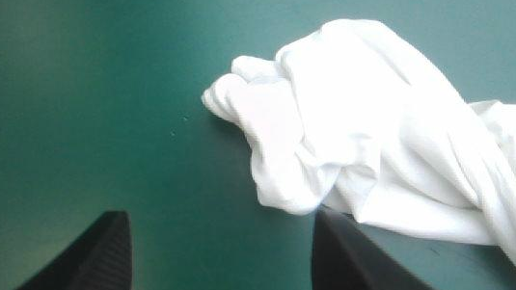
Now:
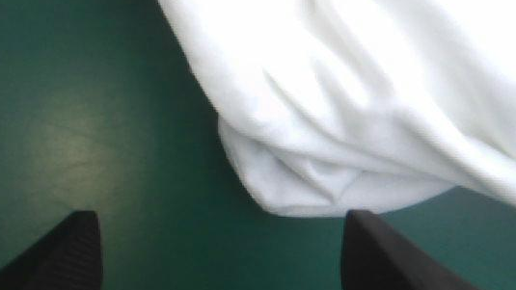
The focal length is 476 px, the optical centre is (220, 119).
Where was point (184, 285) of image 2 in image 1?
[165, 276]
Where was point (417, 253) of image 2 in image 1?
on the gripper
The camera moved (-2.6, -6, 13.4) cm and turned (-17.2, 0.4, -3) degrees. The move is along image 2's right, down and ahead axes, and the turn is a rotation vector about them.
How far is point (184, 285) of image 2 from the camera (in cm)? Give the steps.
Match in image 1: (165, 276)
Lens distortion: small
Without the rotation = (165, 276) rotated by (17.2, -0.4, 3) degrees = (160, 125)
Disparity in y = 125 - 285 = -160 px
Pixels from centre = 125 - 119 = 6 px
Depth = (focal length × move down - pixels from centre × move ahead) / disparity = (476 × (-6) - 6 × 13.4) / (-160) = (-2856 - 80.4) / (-160) = -2936.4 / (-160) = 18.4 cm
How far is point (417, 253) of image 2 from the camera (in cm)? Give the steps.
Match in image 1: it moves with the camera, so can't triangulate
Depth by eye ≈ 9.4 cm
